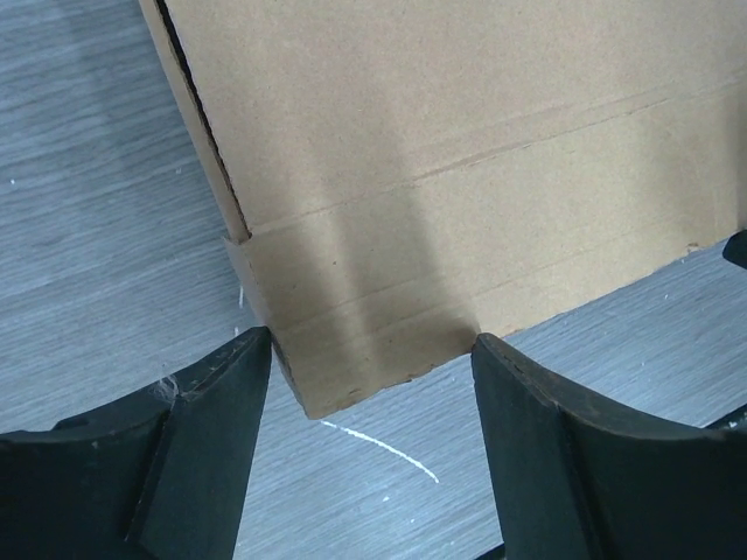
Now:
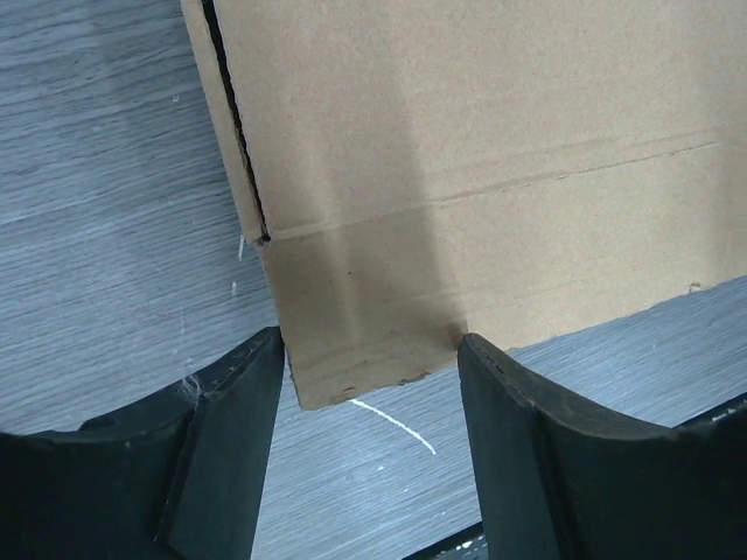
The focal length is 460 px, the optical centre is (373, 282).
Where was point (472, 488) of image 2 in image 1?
[478, 514]
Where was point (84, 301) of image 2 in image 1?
[103, 353]
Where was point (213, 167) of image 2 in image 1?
[212, 226]
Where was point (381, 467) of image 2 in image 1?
[386, 497]
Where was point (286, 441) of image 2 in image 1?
[293, 476]
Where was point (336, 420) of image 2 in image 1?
[339, 453]
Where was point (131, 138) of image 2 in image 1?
[141, 207]
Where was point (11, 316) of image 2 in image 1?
[38, 371]
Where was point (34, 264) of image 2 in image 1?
[59, 322]
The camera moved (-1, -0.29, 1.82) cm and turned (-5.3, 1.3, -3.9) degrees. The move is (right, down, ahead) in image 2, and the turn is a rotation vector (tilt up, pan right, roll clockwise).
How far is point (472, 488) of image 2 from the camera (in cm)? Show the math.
In image 1: (478, 514)
Lens distortion: small
Without the rotation = (478, 514) rotated by (5.3, -1.3, 3.9) degrees = (449, 468)
Shift in x = 449 - 472 = -23 px
Pixels from centre = 449 - 373 = 76 px
Depth = (focal length * move right - pixels from centre * move ahead) / shift = (460 * (-1) - 76 * 1.82) / (-23) = (-460 - 138.32) / (-23) = -598.32 / (-23) = 26.0 cm
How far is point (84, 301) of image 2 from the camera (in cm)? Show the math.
In image 1: (103, 353)
Lens distortion: small
Without the rotation = (103, 353) rotated by (5.3, -1.3, 3.9) degrees = (88, 292)
Shift in y = 292 - 301 = -9 px, too small to triangulate
Depth by eye: about 17.1 cm
